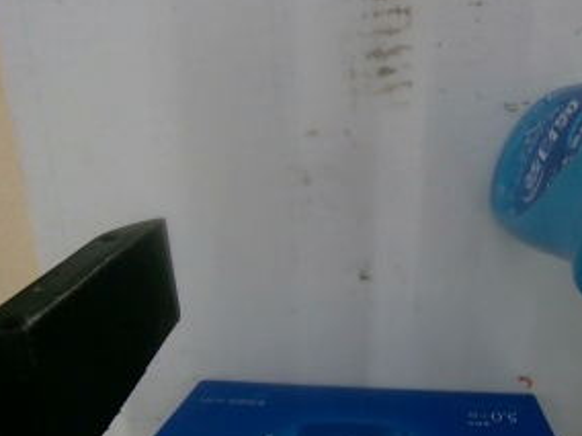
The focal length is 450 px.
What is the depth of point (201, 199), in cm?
30.8
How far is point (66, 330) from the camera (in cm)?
6.5
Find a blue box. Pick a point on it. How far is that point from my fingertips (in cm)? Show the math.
Where the fingertips would meet: pixel (386, 248), depth ≈ 11.4 cm
Blue box: pixel (240, 422), depth ≈ 28.5 cm
Ahead = object depth - fingertip depth = 28.5 - 11.4 = 17.1 cm
Right of the fingertips ≈ -7.9 cm
Down from the fingertips ≈ 12.3 cm
Distance = √(ahead² + right² + down²) = √(17.1² + (-7.9)² + 12.3²) = 22.5 cm
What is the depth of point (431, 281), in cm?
30.3
